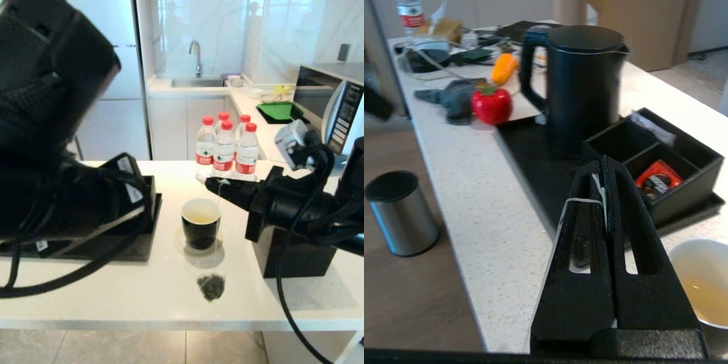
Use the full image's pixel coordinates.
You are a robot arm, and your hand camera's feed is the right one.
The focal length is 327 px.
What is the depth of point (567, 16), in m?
2.59
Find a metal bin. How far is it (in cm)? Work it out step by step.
Pixel: (399, 212)
Edge pixels: (384, 173), (421, 253)
Apparent size = √((421 - 384)² + (253 - 173)²) = 88 px
Physical size ≈ 39.2 cm
Depth = focal length × physical size / apparent size = 327 × 39.2 / 88 = 145.7 cm
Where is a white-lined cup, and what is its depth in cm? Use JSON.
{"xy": [722, 285], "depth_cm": 31.2}
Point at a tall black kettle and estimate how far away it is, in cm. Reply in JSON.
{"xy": [581, 86], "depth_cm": 50.3}
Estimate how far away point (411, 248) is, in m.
1.46
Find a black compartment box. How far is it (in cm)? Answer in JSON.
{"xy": [654, 172], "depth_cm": 46.7}
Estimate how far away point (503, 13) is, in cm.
209.0
